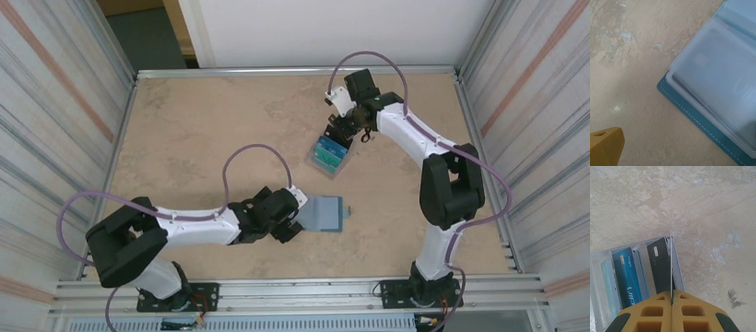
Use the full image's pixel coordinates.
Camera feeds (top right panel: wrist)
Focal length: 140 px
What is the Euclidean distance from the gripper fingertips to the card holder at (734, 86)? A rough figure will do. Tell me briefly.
Measured at the fingertips, my distance to the card holder at (734, 86) is 0.05 metres.

